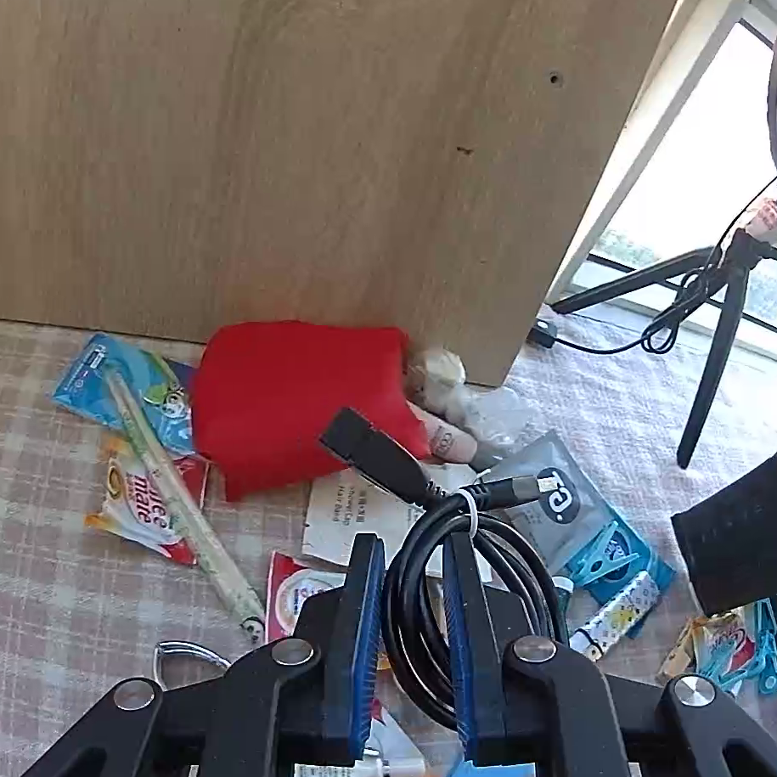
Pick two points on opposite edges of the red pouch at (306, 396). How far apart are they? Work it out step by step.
True size ≈ 11.6 cm
Endpoints: (192, 422), (403, 375)
Apparent size = √((403 − 192)² + (422 − 375)²) = 216 px
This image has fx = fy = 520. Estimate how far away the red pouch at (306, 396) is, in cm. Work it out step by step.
Distance = focal length × true size / apparent size = 520 × 11.6 / 216 = 27.9 cm
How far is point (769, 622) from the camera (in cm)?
31.4
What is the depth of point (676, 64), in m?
0.275
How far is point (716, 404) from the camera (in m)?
0.465
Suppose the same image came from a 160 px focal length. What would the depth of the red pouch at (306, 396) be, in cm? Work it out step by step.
Distance = focal length × true size / apparent size = 160 × 11.6 / 216 = 8.6 cm
